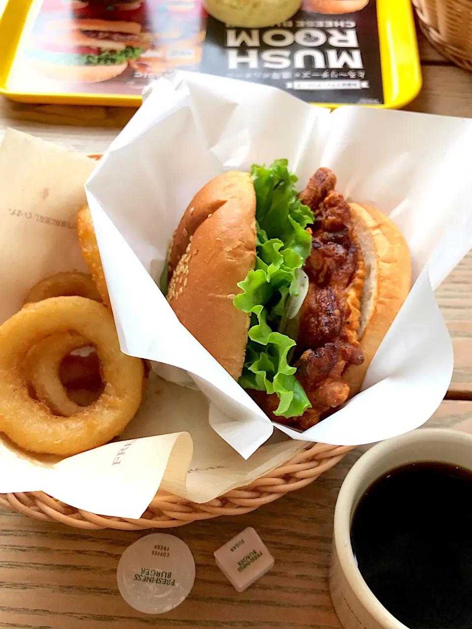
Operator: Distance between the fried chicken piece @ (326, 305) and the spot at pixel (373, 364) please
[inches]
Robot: 1.4 in
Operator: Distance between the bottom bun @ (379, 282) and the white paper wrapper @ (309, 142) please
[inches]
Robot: 4.0 in
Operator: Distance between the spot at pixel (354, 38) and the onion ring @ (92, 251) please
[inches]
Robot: 11.2 in
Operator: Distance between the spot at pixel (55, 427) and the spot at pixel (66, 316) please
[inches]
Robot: 2.2 in
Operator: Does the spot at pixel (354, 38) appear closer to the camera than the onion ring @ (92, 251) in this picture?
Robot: no
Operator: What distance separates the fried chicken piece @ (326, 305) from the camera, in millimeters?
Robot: 424 mm
